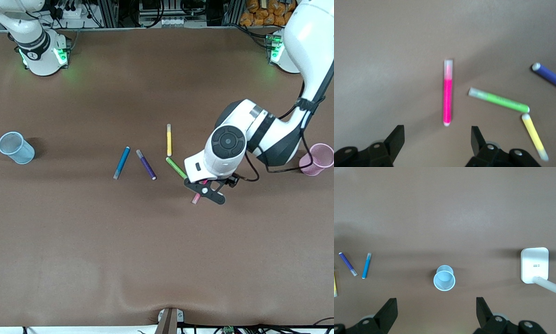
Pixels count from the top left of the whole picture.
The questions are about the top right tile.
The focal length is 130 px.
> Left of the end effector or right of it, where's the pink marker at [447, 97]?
right
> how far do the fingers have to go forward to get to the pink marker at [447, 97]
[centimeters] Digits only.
10.1
